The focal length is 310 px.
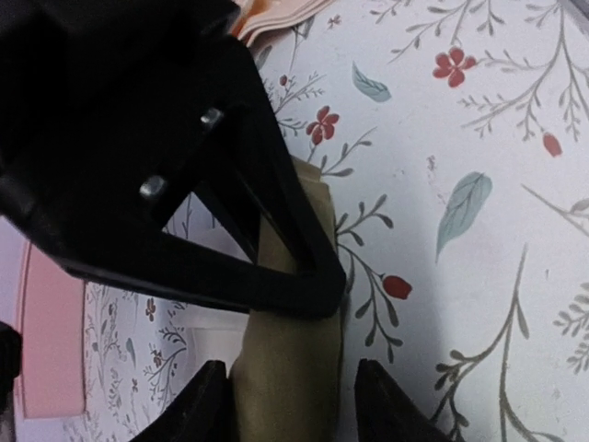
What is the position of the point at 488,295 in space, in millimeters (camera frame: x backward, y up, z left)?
(-78, -23, -58)

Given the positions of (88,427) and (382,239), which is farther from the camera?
(88,427)

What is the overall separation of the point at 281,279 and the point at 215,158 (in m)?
0.043

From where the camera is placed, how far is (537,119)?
7.7cm

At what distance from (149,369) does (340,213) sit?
17.5 centimetres

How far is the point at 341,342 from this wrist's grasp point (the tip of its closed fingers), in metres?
0.022

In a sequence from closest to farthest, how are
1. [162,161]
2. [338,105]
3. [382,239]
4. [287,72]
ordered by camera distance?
[162,161] → [382,239] → [338,105] → [287,72]

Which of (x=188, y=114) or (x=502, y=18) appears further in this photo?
(x=502, y=18)

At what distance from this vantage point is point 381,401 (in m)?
0.066

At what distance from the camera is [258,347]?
7.9 centimetres

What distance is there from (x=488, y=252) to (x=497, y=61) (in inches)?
2.78

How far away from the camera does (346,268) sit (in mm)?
113

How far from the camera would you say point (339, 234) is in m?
0.118

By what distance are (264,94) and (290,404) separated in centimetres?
8.6

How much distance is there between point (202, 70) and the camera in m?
0.067

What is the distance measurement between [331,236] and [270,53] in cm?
13.2

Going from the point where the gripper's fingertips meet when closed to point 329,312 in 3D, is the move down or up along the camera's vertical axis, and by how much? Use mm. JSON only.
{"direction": "up", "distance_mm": 23}

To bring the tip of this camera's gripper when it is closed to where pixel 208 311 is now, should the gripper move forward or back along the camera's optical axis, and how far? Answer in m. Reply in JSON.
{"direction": "forward", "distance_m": 0.063}

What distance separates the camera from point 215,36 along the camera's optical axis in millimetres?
64

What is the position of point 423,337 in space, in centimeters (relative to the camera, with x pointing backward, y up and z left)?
(-8.8, -3.8, -4.1)

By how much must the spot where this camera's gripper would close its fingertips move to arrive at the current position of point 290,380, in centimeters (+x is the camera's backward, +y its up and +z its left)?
(1.5, 0.7, 0.1)

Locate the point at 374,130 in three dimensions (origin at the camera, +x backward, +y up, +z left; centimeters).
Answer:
(-11.9, 3.4, -3.3)

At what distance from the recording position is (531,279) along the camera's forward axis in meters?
0.071

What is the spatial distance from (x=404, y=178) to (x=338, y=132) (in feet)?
0.128

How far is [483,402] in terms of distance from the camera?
6.9 centimetres

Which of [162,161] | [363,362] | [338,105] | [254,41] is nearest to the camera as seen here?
[162,161]
